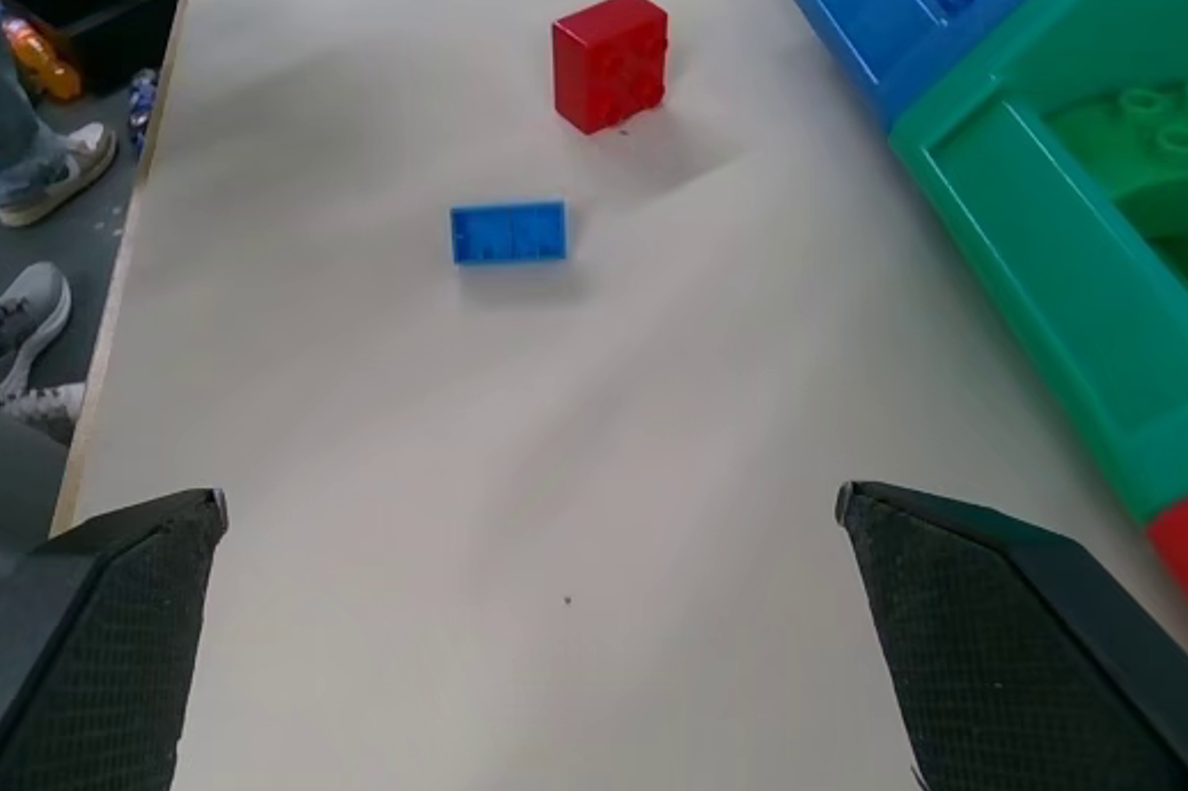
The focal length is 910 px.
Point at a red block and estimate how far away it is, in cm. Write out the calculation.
Pixel: (611, 47)
Endpoints: (555, 86), (665, 40)
Size in the image = sqrt((665 - 555)^2 + (86 - 40)^2) = 119 px
Actual size ≈ 3.6 cm
Distance = focal length * actual size / size in the image = 910 * 3.6 / 119 = 27.5 cm
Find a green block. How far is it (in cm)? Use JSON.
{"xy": [1074, 154], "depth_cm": 21.0}
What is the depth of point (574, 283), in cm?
25.7
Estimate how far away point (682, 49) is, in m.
0.322
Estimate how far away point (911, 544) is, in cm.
8.8
